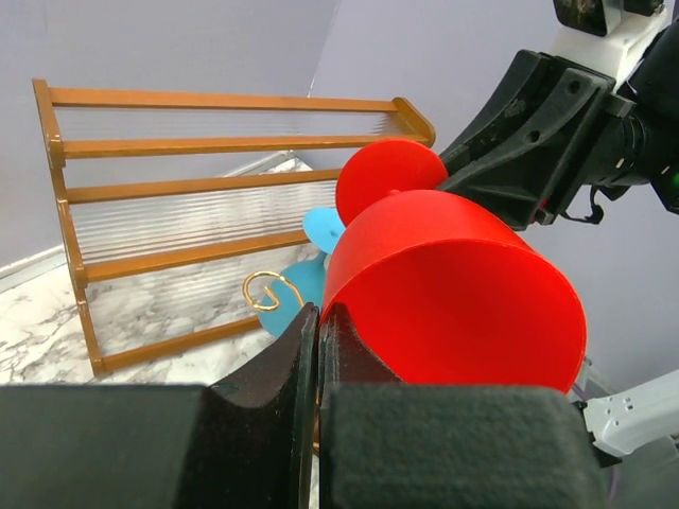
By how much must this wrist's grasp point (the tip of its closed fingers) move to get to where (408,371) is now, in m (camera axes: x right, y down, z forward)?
(0.035, 0.028, 0.024)

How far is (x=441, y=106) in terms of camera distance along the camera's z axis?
31.24 inches

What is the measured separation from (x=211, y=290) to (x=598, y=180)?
56.3 centimetres

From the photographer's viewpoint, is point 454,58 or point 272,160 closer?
point 454,58

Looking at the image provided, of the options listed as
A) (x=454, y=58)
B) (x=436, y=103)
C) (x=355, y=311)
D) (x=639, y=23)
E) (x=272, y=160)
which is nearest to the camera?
(x=355, y=311)

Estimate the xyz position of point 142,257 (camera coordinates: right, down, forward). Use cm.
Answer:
(-23.6, -0.3, 48.6)

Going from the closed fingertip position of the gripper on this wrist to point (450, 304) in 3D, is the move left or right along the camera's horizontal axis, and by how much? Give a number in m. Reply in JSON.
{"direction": "right", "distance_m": 0.052}

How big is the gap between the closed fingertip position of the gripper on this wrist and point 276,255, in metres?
0.634

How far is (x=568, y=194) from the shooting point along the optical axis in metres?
0.267

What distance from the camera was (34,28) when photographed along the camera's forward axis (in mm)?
436

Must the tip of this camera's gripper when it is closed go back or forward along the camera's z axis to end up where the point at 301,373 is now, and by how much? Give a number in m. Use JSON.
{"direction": "back", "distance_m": 0.063}

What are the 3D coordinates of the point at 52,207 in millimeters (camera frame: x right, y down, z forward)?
(-415, -75, 588)

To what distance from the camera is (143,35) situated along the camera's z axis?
1.758 feet

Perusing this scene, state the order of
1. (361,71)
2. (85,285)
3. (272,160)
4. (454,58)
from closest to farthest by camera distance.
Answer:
1. (85,285)
2. (454,58)
3. (361,71)
4. (272,160)

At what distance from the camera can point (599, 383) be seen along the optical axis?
33.01 inches

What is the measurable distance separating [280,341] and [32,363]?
568 millimetres

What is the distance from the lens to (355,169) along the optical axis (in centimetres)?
26.4

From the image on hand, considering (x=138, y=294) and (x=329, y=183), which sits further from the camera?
(x=329, y=183)

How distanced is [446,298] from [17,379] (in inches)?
22.03

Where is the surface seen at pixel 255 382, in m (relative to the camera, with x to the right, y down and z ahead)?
(-0.017, 0.023, 0.078)

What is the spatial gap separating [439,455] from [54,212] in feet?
2.342

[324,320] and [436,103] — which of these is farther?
[436,103]

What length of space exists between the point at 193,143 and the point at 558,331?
0.404 metres

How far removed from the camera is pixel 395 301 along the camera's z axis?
0.577 feet

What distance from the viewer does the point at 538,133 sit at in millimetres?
244

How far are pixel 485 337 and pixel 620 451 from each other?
0.527 m

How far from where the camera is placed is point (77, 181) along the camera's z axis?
528 millimetres
